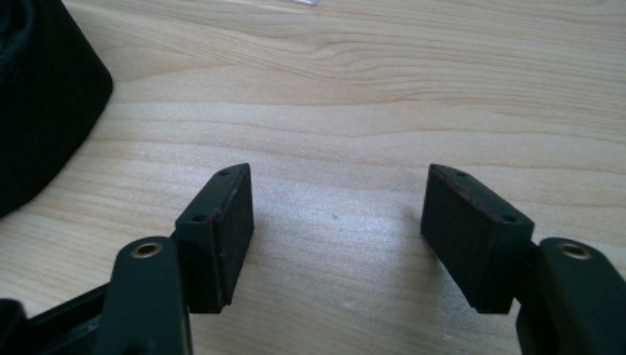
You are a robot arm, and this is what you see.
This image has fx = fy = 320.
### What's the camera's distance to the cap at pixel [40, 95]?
approx. 4.1 in

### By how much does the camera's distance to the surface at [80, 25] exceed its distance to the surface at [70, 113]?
approx. 1.7 in

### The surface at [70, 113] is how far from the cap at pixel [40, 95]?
approx. 0.5 in

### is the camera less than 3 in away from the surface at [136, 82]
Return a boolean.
false

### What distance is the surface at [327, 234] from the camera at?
approx. 4.2 in

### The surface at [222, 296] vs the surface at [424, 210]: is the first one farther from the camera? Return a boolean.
false

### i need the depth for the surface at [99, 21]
approx. 6.3 in

